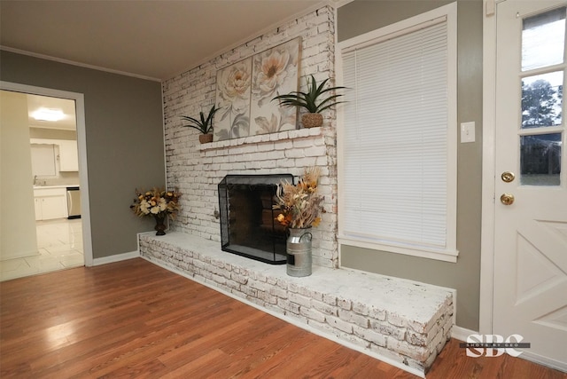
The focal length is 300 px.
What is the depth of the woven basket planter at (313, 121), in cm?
243.9
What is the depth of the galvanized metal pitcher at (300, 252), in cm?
237.7
